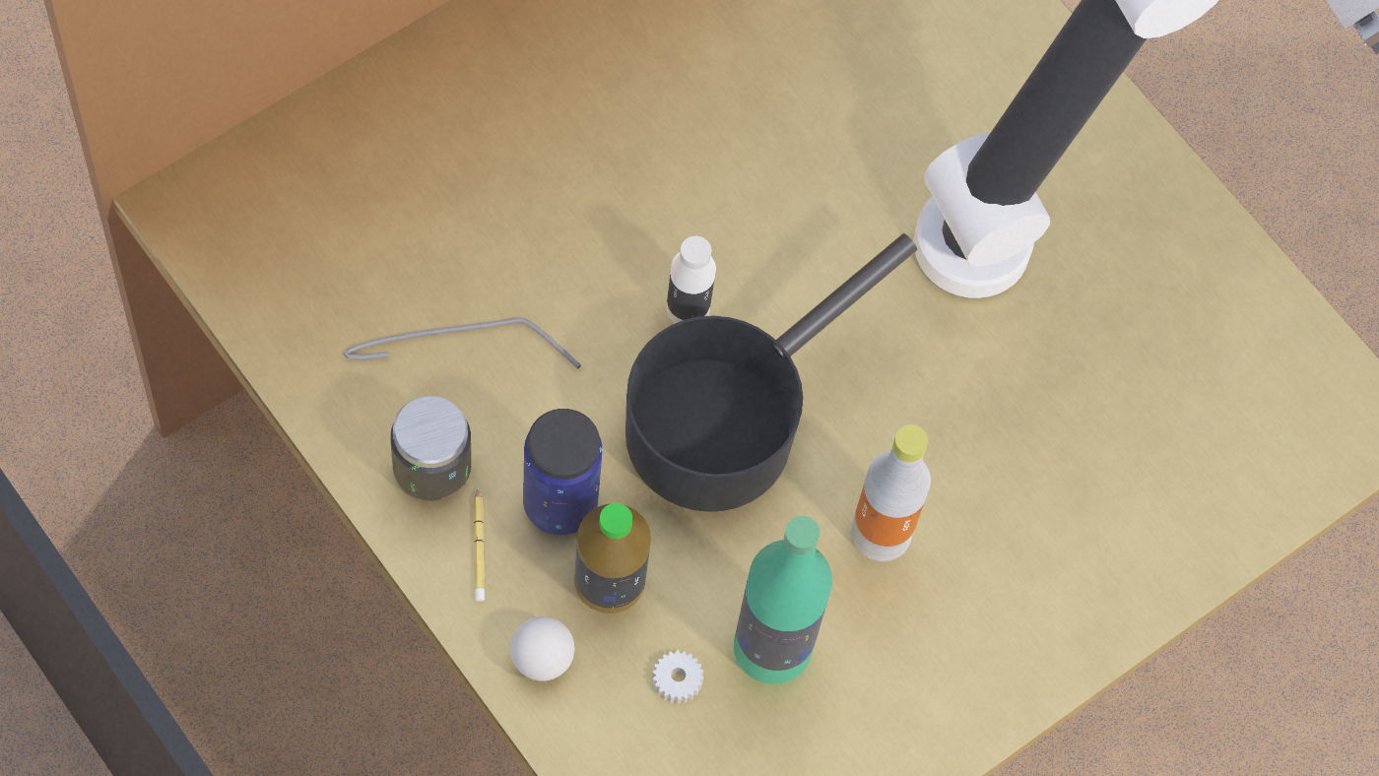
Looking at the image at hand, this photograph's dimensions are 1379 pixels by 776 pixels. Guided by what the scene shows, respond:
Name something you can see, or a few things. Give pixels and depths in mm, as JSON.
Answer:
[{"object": "jar", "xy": [561, 471], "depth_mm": 2749}, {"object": "gear", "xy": [673, 686], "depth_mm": 2815}]

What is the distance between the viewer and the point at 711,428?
293.7cm

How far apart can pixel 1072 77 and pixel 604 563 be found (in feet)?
2.040

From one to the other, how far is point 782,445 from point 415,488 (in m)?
0.358

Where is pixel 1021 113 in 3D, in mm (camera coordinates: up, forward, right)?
(259, 2801, 314)

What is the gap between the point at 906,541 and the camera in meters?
2.866

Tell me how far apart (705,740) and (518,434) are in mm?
361

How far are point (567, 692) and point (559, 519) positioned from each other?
16.5 centimetres

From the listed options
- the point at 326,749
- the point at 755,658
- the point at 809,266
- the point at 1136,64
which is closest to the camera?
the point at 755,658

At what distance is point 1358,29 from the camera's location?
2.954 m

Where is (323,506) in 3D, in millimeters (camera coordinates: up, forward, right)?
(-141, 3529, -435)

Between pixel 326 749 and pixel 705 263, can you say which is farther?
pixel 326 749

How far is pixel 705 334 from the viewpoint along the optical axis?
9.565ft

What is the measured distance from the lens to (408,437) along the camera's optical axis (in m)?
2.816

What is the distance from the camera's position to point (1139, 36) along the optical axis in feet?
8.756

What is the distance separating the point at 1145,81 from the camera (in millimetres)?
3840

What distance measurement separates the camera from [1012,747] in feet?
9.267

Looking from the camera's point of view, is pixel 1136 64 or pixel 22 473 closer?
pixel 22 473
